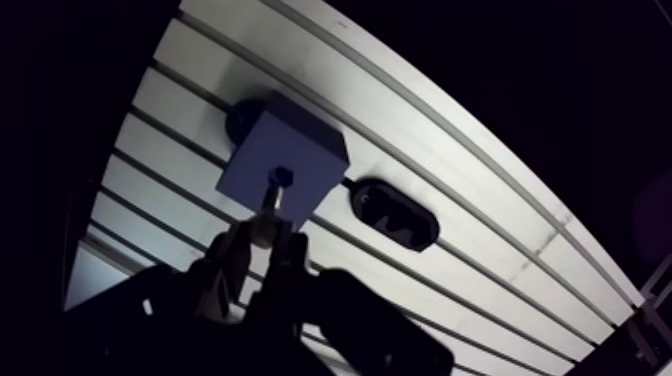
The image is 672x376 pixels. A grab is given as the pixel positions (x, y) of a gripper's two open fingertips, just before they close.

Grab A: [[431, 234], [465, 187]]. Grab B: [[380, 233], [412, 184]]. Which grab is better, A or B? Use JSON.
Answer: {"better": "B", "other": "finger_hits_object"}

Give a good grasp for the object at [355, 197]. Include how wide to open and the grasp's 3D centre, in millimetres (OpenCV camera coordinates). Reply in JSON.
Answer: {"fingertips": [[380, 240], [422, 184]], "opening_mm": 73, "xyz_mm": [68, 15, 374]}

